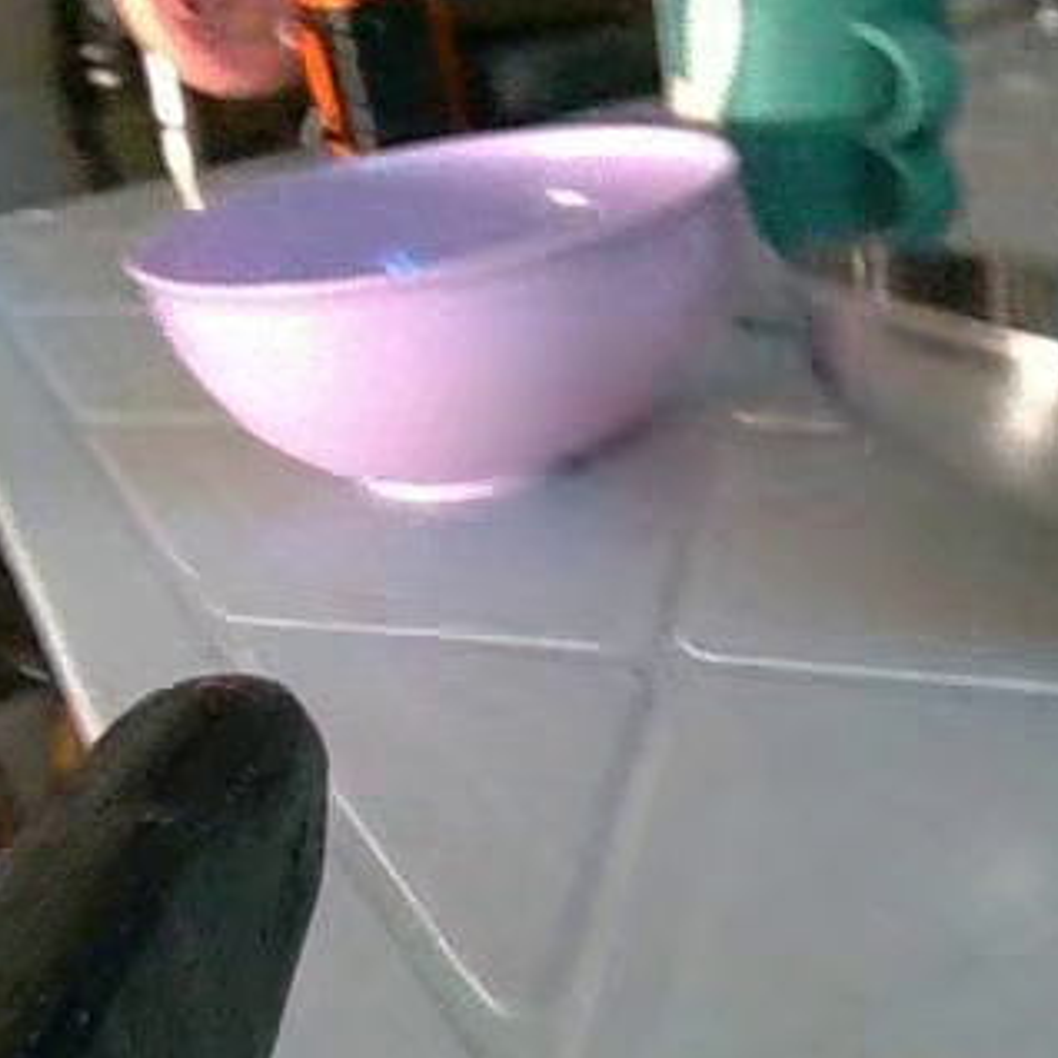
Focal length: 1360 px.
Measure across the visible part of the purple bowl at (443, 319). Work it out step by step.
True size: about 11.9 cm
Opposite edges: (201, 378), (735, 250)
Size in pixels = sqrt((735 - 201)^2 + (378 - 250)^2) = 549 px
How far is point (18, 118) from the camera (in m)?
0.989
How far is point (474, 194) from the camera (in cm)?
38.1
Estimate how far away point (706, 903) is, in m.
0.195
